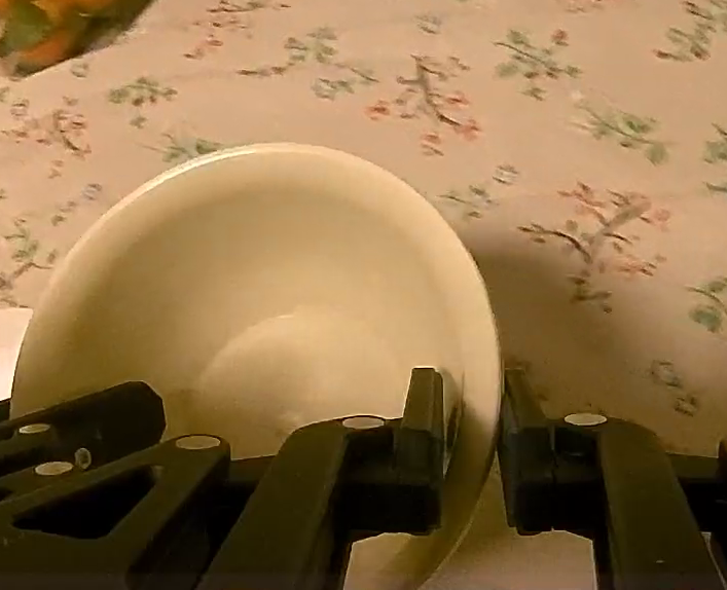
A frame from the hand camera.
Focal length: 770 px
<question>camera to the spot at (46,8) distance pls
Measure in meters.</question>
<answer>The estimated depth of the spot at (46,8) from the camera is 0.393 meters.</answer>
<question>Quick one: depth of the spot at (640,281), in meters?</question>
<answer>The estimated depth of the spot at (640,281) from the camera is 0.267 meters.</answer>
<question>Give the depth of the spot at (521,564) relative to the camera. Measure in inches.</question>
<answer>Looking through the camera, the spot at (521,564) is about 9.1 inches away.</answer>
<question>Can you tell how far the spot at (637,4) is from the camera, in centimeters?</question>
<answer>The range from the camera to the spot at (637,4) is 33.3 centimeters.</answer>
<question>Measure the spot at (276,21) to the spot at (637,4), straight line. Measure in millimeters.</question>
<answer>The distance of the spot at (276,21) from the spot at (637,4) is about 187 millimeters.</answer>
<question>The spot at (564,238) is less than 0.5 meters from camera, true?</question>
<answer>Yes</answer>
